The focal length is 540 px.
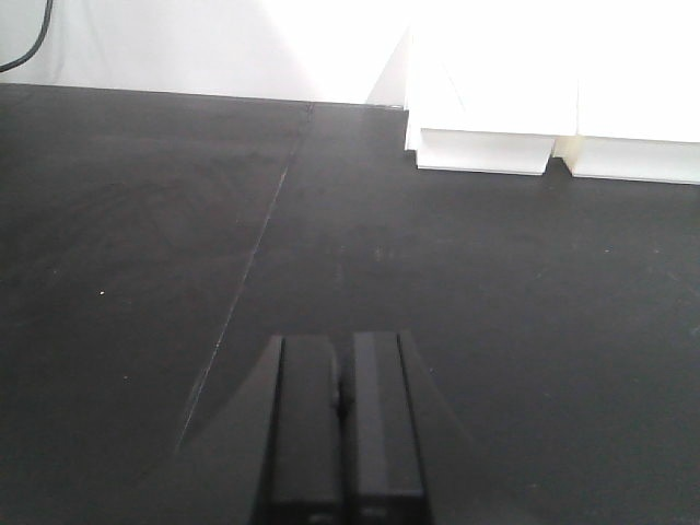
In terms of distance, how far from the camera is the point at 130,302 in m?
0.374

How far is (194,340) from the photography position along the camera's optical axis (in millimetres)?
344

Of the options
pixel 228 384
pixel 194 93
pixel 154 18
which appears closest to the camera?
pixel 228 384

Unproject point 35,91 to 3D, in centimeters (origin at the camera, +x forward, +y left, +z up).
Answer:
(75.5, 42.5, 20.7)

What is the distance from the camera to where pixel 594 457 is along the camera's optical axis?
0.278m

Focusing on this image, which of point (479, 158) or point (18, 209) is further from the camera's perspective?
point (479, 158)

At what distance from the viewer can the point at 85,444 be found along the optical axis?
0.278 metres

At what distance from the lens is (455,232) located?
18.24 inches

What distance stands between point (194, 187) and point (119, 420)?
0.277 metres

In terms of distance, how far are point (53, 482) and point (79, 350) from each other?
0.302ft

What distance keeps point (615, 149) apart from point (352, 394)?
0.530 metres

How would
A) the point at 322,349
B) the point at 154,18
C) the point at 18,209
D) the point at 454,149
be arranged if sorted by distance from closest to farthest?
the point at 322,349 → the point at 18,209 → the point at 454,149 → the point at 154,18

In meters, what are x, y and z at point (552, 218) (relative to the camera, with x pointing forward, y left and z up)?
(0.487, -0.192, 0.019)

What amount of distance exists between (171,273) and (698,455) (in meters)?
0.347

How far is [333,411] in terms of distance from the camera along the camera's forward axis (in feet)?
0.284

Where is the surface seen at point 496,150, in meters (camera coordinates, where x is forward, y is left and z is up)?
(0.546, -0.158, 0.090)

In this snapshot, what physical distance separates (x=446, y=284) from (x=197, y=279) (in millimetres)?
185

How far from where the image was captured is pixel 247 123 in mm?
675

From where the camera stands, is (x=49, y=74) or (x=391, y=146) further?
(x=49, y=74)

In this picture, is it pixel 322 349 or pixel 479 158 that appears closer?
pixel 322 349

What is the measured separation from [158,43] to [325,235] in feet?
1.474

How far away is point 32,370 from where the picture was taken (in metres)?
0.320

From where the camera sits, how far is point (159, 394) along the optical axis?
307 millimetres
